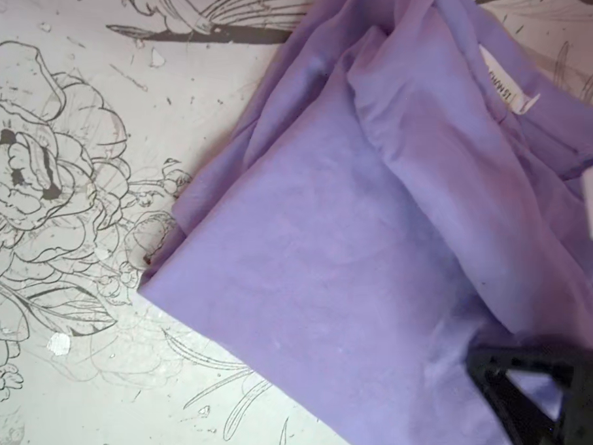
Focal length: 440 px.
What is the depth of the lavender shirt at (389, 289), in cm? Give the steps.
Actual span ≈ 20.9 cm
Opposite edges: (305, 408), (543, 75)
Span in the image = √((543 − 305)² + (408 − 75)²) = 409 px
Distance from the camera = focal length × actual span ÷ span in the image = 440 × 20.9 ÷ 409 = 22.5 cm
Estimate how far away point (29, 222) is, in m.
0.212
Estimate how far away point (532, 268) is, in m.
0.184
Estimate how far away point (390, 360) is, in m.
0.225
